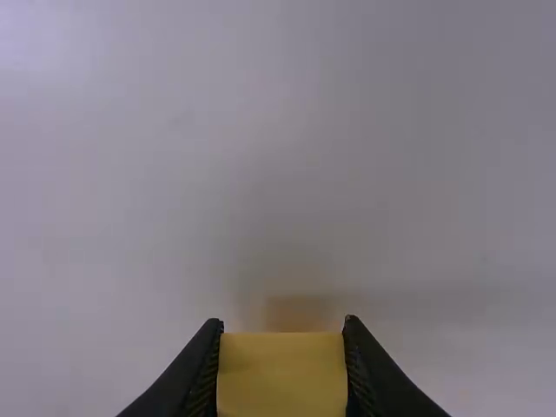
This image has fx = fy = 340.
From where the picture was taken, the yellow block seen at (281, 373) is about eight centimetres away.
